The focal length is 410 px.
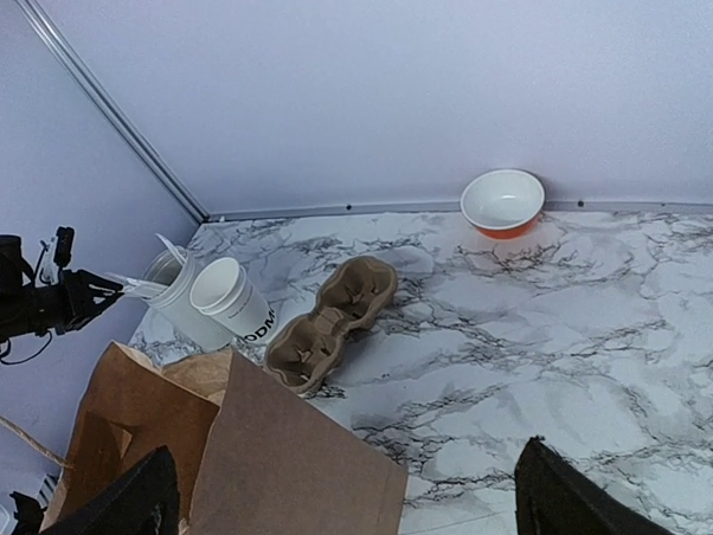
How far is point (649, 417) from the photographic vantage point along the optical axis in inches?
12.95

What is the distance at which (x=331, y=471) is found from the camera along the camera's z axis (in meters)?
0.256

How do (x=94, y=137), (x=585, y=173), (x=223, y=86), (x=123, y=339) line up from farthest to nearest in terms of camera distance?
(x=123, y=339)
(x=94, y=137)
(x=223, y=86)
(x=585, y=173)

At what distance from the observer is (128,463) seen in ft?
0.764

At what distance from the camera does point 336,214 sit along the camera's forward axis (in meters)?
0.753

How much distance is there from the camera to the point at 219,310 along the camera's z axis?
21.11 inches

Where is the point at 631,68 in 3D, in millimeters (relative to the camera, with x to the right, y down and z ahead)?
(323, -231, 363)

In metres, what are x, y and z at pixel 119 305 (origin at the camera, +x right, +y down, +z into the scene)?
(-0.526, 0.086, 0.798)

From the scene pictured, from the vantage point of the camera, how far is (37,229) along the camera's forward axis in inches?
25.11

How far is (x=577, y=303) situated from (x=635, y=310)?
75 millimetres

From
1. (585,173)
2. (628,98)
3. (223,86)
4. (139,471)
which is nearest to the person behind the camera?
(139,471)

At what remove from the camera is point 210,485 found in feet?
0.505

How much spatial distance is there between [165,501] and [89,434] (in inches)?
7.33

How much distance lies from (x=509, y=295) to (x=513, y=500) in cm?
25.2

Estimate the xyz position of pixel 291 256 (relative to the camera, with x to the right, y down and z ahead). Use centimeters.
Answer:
(-11.5, -2.0, 72.2)

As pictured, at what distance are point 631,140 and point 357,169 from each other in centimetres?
43.6

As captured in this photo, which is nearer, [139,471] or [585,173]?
[139,471]

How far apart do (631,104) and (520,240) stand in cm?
24.3

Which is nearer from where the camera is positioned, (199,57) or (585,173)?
(585,173)

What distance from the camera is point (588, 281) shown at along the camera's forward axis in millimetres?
458

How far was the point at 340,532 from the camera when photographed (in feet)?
0.842

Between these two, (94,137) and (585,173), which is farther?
(94,137)

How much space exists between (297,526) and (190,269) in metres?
0.450
